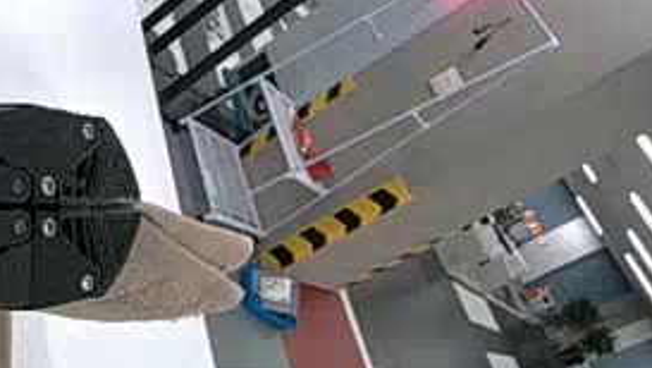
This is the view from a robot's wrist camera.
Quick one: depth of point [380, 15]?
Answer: About 259.3 cm
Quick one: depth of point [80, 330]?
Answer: About 45.3 cm
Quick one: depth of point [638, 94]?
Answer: About 222.5 cm
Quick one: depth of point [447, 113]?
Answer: About 216.8 cm
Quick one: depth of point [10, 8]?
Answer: About 60.0 cm
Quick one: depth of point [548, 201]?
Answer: About 1385.2 cm
